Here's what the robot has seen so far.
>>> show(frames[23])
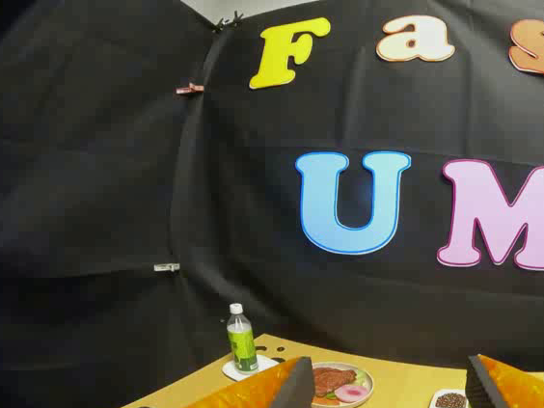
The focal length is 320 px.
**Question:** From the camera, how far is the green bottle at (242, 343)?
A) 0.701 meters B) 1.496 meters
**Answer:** A) 0.701 meters

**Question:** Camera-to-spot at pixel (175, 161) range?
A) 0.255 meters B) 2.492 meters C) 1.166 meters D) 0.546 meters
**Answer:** C) 1.166 meters

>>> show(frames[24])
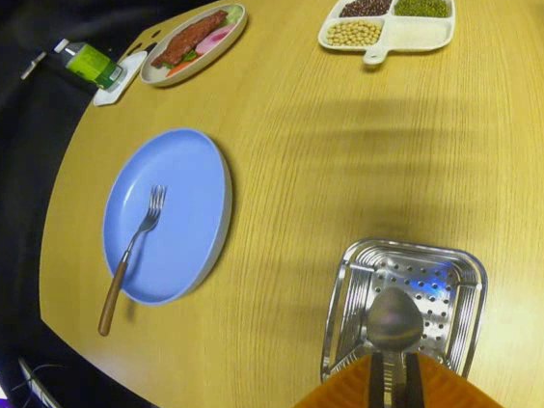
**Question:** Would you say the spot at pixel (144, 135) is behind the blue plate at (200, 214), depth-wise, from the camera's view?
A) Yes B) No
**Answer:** A) Yes

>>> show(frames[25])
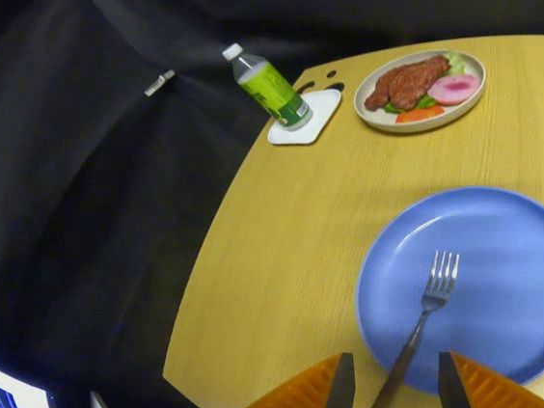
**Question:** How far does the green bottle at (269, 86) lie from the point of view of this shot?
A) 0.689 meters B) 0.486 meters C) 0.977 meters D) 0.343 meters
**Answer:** B) 0.486 meters

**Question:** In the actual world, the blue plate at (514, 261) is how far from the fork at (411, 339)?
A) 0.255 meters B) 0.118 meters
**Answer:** B) 0.118 meters

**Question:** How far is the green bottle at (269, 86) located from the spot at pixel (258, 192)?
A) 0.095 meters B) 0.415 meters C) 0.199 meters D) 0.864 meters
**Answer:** C) 0.199 meters

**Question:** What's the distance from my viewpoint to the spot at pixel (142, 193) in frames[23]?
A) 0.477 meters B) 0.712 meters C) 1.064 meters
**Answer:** C) 1.064 meters

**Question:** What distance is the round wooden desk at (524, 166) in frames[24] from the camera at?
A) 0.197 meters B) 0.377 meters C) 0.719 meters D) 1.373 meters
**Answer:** A) 0.197 meters

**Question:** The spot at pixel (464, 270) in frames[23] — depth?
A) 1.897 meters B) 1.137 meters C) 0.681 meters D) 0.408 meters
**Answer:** C) 0.681 meters

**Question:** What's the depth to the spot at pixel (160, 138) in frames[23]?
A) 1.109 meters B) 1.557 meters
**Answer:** A) 1.109 meters

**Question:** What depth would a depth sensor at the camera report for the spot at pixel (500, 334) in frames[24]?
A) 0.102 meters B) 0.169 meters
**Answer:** B) 0.169 meters

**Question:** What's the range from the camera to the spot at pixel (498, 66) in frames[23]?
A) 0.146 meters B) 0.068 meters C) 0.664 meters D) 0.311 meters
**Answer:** C) 0.664 meters

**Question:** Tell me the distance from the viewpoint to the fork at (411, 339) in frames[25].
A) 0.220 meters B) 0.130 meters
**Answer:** A) 0.220 meters

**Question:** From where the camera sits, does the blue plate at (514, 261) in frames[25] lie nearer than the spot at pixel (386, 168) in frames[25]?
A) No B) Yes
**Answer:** B) Yes

